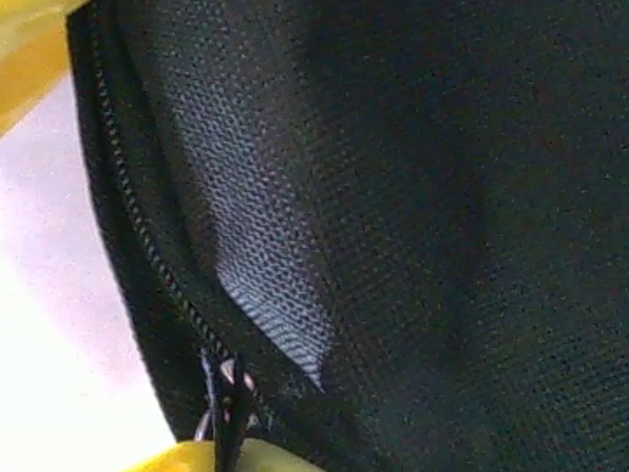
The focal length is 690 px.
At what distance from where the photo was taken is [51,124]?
0.785 feet

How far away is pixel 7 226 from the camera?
25.6cm

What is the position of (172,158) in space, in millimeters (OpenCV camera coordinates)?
(-27, -15, 128)

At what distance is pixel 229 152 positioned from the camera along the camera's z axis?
4.94 inches

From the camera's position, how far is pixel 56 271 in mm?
249

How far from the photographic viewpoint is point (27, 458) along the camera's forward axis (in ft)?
0.889

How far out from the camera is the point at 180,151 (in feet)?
0.417

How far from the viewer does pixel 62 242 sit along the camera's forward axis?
247 mm

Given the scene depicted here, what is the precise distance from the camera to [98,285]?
243 mm

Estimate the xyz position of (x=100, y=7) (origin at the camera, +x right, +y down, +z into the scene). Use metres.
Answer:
(-0.040, -0.043, 0.124)

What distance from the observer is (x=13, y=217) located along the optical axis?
254mm

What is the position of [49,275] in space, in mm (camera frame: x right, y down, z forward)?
(-101, 15, 251)
